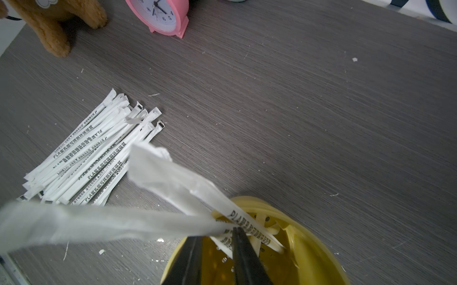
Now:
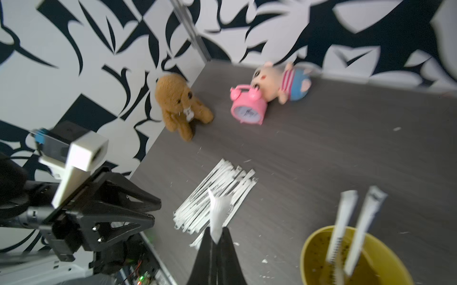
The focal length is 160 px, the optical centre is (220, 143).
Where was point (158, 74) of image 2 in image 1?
out of view
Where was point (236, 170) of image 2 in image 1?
[136, 109]
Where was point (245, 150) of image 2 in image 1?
[152, 77]
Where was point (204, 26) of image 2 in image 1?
out of view
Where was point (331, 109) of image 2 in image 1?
[281, 25]
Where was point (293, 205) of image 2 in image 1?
[209, 161]
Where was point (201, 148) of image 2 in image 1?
[82, 71]
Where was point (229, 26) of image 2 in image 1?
out of view
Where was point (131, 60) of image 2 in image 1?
out of view
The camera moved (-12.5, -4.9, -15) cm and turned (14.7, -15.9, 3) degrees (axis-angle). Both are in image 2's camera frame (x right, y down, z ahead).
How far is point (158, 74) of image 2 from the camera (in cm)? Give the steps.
Match in image 1: out of view, so can't triangulate
Estimated depth ≈ 68.3 cm
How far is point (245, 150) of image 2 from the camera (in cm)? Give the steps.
Match in image 1: (152, 77)
Lens distortion: small
With the camera's turn undone = (152, 77) rotated by (-14.7, 15.9, -3) degrees = (201, 126)
Disparity in x = 201 − 245 = -44 px
Pixels from centre = 201 − 220 = -19 px
Depth = (focal length × move right − pixels from centre × move ahead) / disparity = (160 × (-12.5) − (-19) × (-15)) / (-44) = (-2000 − 285) / (-44) = -2285 / (-44) = 51.9 cm
